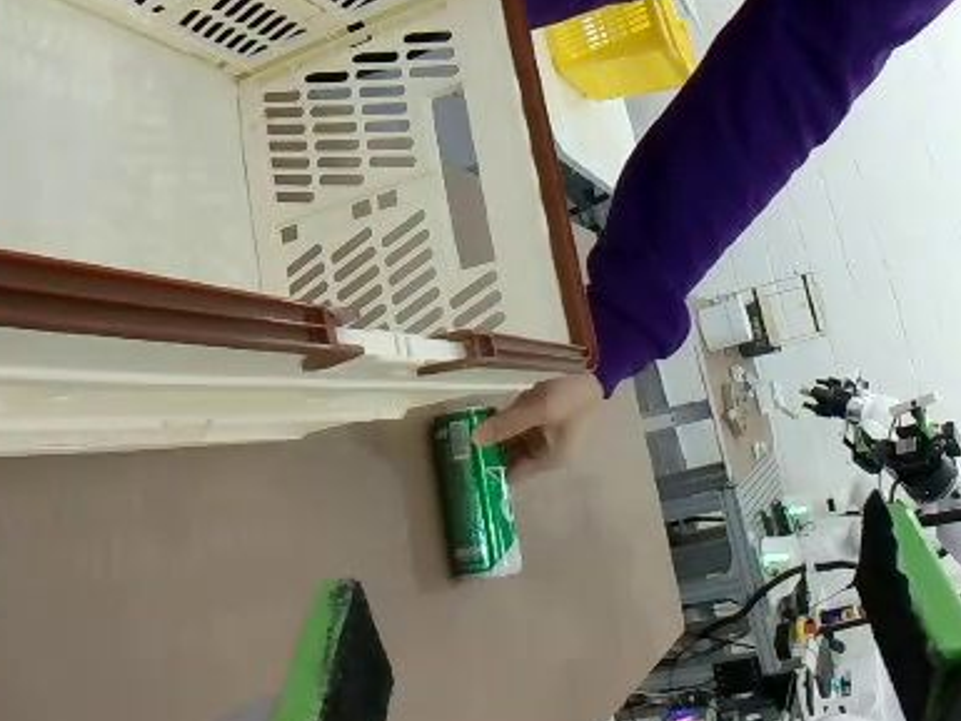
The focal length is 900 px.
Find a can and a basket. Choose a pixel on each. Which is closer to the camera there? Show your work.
Can: pixel (473, 490), depth ~ 69.0 cm
Basket: pixel (106, 138), depth ~ 43.4 cm
Compare the depths: 43.4 < 69.0
Answer: basket
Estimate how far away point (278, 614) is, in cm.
48.3
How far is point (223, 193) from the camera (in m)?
0.525
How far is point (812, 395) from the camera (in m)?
3.045
